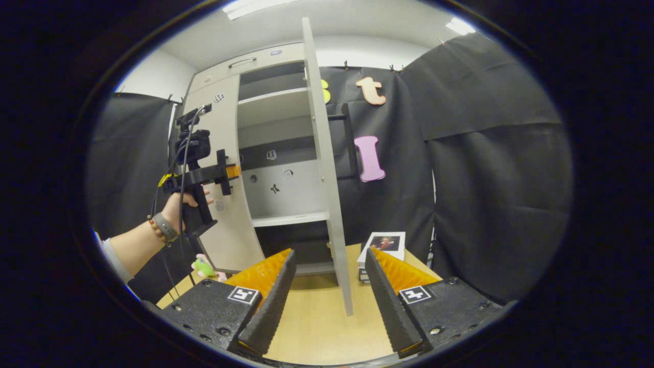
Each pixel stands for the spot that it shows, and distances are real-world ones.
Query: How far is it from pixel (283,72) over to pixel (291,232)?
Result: 78.6 centimetres
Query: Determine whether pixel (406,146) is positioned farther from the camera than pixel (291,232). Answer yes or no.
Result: yes
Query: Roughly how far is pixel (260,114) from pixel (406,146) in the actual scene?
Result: 86.2 centimetres
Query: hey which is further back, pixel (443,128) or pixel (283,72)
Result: pixel (443,128)
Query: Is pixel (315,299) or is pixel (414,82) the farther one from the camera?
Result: pixel (414,82)
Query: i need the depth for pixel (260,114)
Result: 53.5 centimetres
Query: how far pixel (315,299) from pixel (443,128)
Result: 116.9 centimetres
